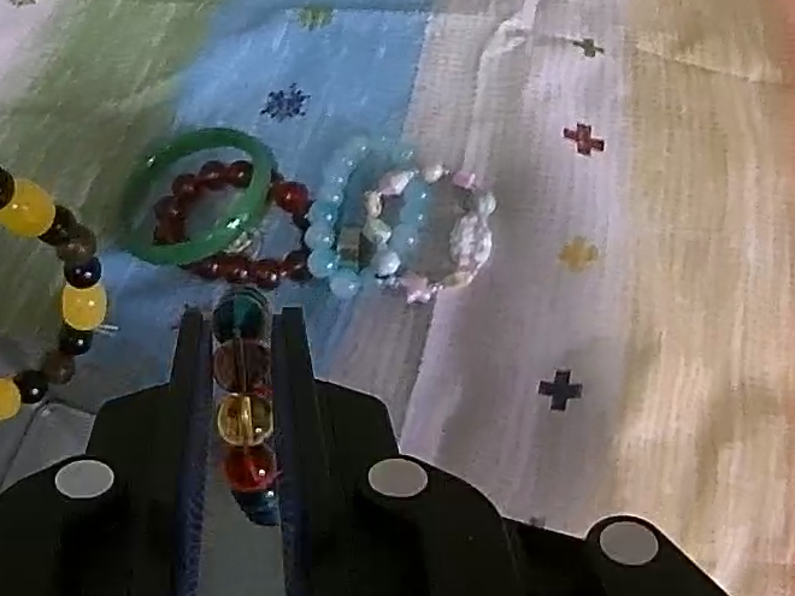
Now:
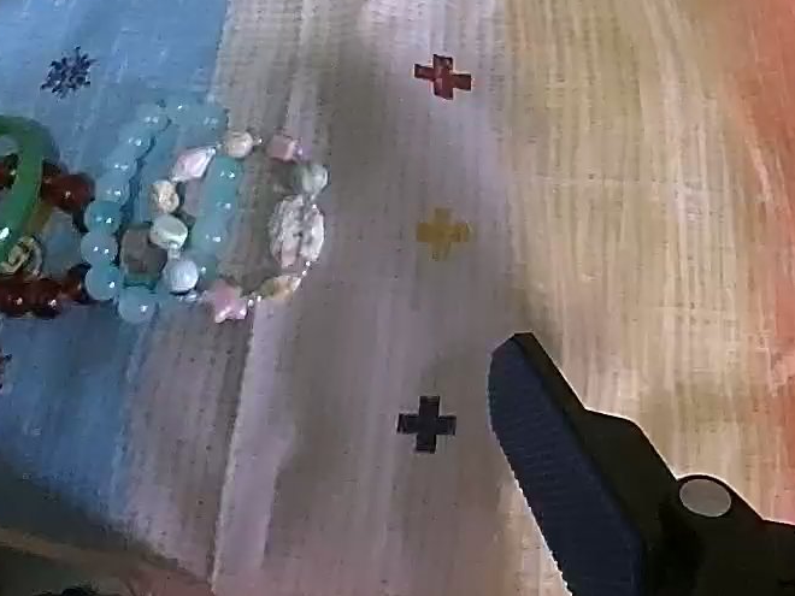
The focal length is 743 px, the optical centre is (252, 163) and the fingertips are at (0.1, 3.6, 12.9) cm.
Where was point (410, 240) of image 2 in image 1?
[553, 258]
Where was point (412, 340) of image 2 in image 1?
[551, 330]
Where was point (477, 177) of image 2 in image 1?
[605, 217]
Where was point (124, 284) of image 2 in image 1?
[338, 267]
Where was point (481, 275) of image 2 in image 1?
[604, 289]
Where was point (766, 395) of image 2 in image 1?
out of view
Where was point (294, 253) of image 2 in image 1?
[469, 257]
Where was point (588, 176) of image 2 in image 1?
[685, 226]
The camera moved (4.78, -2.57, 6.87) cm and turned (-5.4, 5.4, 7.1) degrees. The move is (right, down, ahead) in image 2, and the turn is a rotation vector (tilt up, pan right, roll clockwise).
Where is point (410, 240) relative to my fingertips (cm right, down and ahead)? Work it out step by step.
In image 1: (553, 258)
Lens distortion: noticeable, but triangulation still works here
With the camera's turn undone = (553, 258) rotated by (5.4, -5.4, -7.1) degrees = (478, 153)
Shift in y = 153 - 240 = -87 px
Pixels from centre = 153 - 163 = -10 px
Depth = (focal length * move down - pixels from centre * move ahead) / shift = (743 * (-2.57) - (-10) * 6.87) / (-87) = (-1909.51 - (-68.7)) / (-87) = -1840.81 / (-87) = 21.2 cm
Right of the camera = (x - centre x) * depth / focal length = (410 - 252) * 21.2 / 743 = 4.5 cm
Down from the camera = (y - centre y) * depth / focal length = (240 - 163) * 21.2 / 743 = 2.2 cm
From the fingertips = (right, down, depth) - fingertips = (4.5, 2.2, 21.2) - (0.1, 3.6, 12.9) = (4.4, -1.4, 8.3) cm
Between the fingers? no
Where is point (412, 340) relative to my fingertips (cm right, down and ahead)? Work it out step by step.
In image 1: (551, 330)
Lens distortion: noticeable, but triangulation still works here
With the camera's turn undone = (551, 330) rotated by (5.4, -5.4, -7.1) degrees = (482, 222)
Shift in y = 222 - 340 = -118 px
Pixels from centre = 222 - 163 = 59 px
Depth = (focal length * move down - pixels from centre * move ahead) / shift = (743 * (-2.57) - 59 * 6.87) / (-118) = (-1909.51 - 405.33) / (-118) = -2314.84 / (-118) = 19.6 cm
Right of the camera ~ 4.4 cm
Down from the camera ~ 4.9 cm
From the fingertips = (right, down, depth) - fingertips = (4.4, 4.9, 19.6) - (0.1, 3.6, 12.9) = (4.3, 1.3, 6.7) cm
Between the fingers? no
